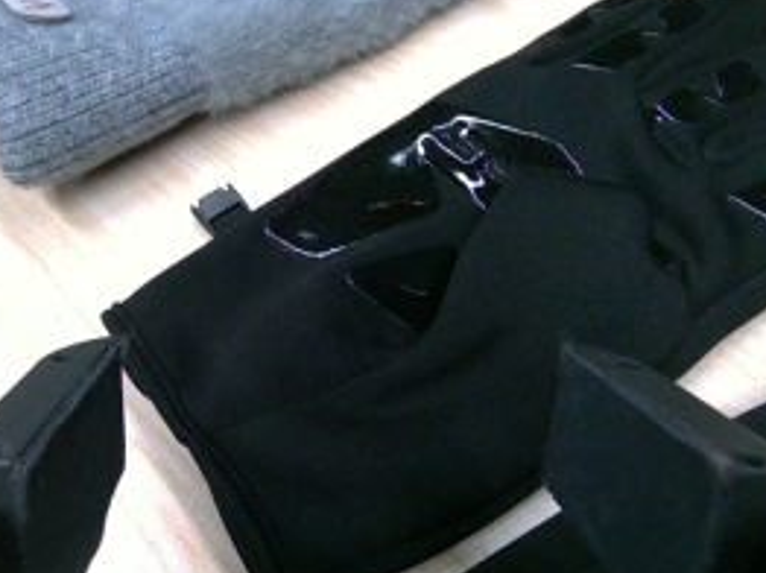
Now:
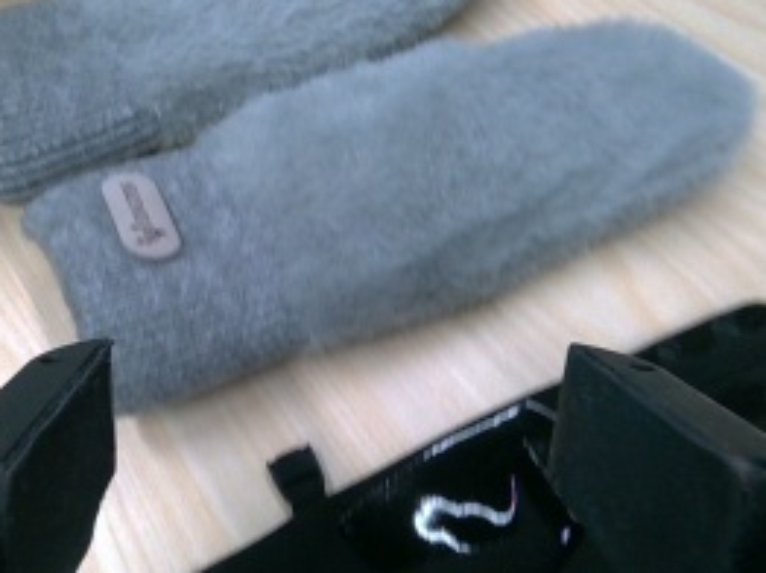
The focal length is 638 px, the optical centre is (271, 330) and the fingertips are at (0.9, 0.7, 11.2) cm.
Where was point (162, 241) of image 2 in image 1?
[52, 9]
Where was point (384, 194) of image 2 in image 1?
out of view
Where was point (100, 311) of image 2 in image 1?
out of view
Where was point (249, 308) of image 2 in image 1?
[146, 52]
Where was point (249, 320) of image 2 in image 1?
[147, 62]
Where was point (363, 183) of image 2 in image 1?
out of view
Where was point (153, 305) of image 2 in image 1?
[48, 51]
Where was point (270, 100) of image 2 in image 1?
out of view
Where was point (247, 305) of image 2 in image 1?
[143, 49]
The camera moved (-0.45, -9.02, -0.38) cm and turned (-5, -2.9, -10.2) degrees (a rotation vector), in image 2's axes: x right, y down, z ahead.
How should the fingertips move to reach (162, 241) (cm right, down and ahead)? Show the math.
Match in image 1: (52, 9)
Lens distortion: small
Without the rotation = (52, 9) rotated by (5, 2.9, 10.2) degrees = (144, -92)
Parallax in y = -92 - 241 = -333 px
Pixels from centre = -92 - 330 = -422 px
Depth = (focal length * move down - pixels from centre * move ahead) / parallax = (638 * (-9.02) - (-422) * (-0.38)) / (-333) = (-5754.76 - 160.36) / (-333) = -5915.12 / (-333) = 17.8 cm
Right of the camera = (x - centre x) * depth / focal length = (162 - 271) * 17.8 / 638 = -3.0 cm
Down from the camera = (y - centre y) * depth / focal length = (241 - 330) * 17.8 / 638 = -2.5 cm
Offset = (right, down, depth) - fingertips = (-3.0, -2.5, 17.8) - (0.9, 0.7, 11.2) = (-3.9, -3.2, 6.6) cm
If I closed now, would that point be between the fingertips? no
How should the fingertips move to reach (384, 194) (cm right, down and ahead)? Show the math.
Match in image 1: out of view, so can't triangulate
Depth ~ 18.0 cm
Right of the camera = (x - centre x) * depth / focal length = (384 - 271) * 18.0 / 638 = 3.2 cm
Down from the camera = (y - centre y) * depth / focal length = (194 - 330) * 18.0 / 638 = -3.8 cm
Offset = (right, down, depth) - fingertips = (3.2, -3.8, 18.0) - (0.9, 0.7, 11.2) = (2.3, -4.5, 6.8) cm
If I closed now, would that point be between the fingertips? no
